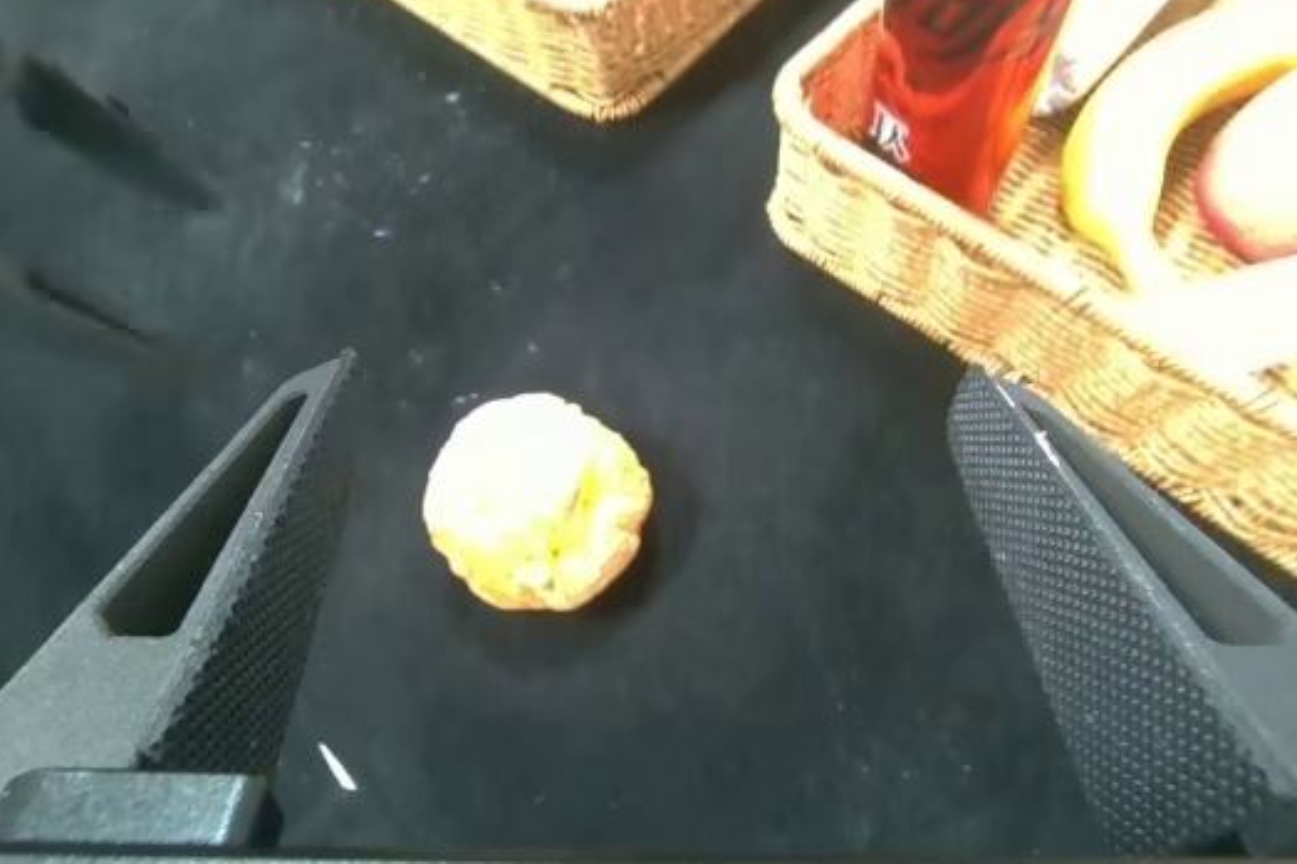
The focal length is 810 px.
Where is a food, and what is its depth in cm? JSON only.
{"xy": [540, 491], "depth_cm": 26.9}
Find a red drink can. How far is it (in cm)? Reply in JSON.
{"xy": [969, 33], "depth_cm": 23.7}
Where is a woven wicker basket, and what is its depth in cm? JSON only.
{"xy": [1266, 446], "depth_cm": 23.2}
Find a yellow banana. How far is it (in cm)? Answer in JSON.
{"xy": [1223, 55], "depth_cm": 31.0}
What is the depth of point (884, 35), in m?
0.262
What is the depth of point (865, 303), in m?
0.330
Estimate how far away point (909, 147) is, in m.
0.284
